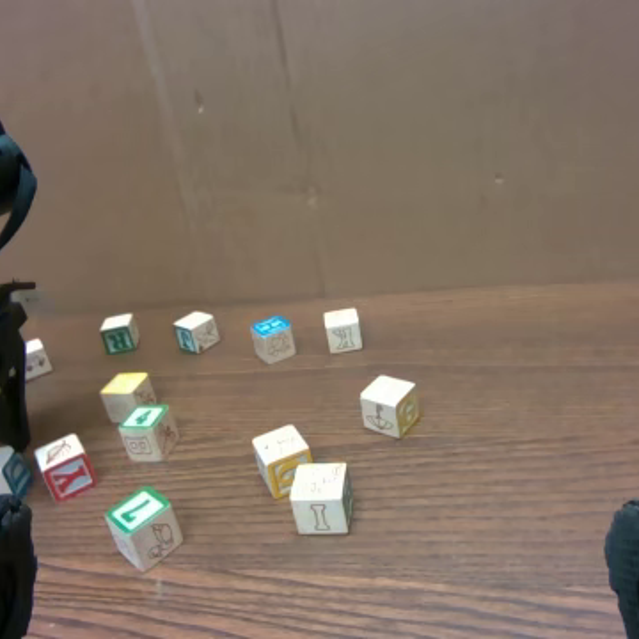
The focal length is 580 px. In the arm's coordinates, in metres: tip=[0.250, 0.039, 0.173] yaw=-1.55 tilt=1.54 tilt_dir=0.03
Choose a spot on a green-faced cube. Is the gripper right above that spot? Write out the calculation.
Green-faced cube: at (148, 432)
Spot straight below the gripper: below the picture
Error right in the picture ≈ -0.162 m
Error up in the picture ≈ 0.266 m
Picture right, in the arm's axes = (cos(yaw), sin(yaw)) = (cos(-1.55), sin(-1.55)) = (0.021, -1.000)
Picture up, in the arm's axes = (-sin(yaw), cos(yaw)) = (1.000, 0.021)
Move = error right × picture right + error up × picture up = -0.162 × (0.021, -1.000) + 0.266 × (1.000, 0.021) = (0.263, 0.168) m
New position = tip + move = (0.250, 0.039) + (0.263, 0.168) = (0.513, 0.207) m
Length of the move = √(0.263² + 0.168²) = 0.312 m
Lined up (within 0.02 m)? 0.312 ≥ 0.02, so no
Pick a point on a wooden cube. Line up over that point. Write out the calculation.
Wooden cube: at (144, 526)
Spot straight below the gripper: below the picture
Error right in the picture ≈ -0.134 m
Error up in the picture ≈ 0.171 m
Picture right, in the arm's axes = (cos(yaw), sin(yaw)) = (cos(-1.55), sin(-1.55)) = (0.021, -1.000)
Picture up, in the arm's axes = (-sin(yaw), cos(yaw)) = (1.000, 0.021)
Move = error right × picture right + error up × picture up = -0.134 × (0.021, -1.000) + 0.171 × (1.000, 0.021) = (0.168, 0.138) m
New position = tip + move = (0.250, 0.039) + (0.168, 0.138) = (0.418, 0.177) m
Length of the move = √(0.168² + 0.138²) = 0.217 m
Lined up before moving (within 0.02 m)? 0.217 ≥ 0.02, so no
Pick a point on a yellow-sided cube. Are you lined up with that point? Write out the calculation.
Yellow-sided cube: at (128, 391)
Spot straight below the gripper: below the picture
Error right in the picture ≈ -0.195 m
Error up in the picture ≈ 0.322 m
Picture right, in the arm's axes = (cos(yaw), sin(yaw)) = (cos(-1.55), sin(-1.55)) = (0.021, -1.000)
Picture up, in the arm's axes = (-sin(yaw), cos(yaw)) = (1.000, 0.021)
Move = error right × picture right + error up × picture up = -0.195 × (0.021, -1.000) + 0.322 × (1.000, 0.021) = (0.318, 0.202) m
New position = tip + move = (0.250, 0.039) + (0.318, 0.202) = (0.568, 0.241) m
Length of the move = √(0.318² + 0.202²) = 0.377 m
Lined up (within 0.02 m)? 0.377 ≥ 0.02, so no
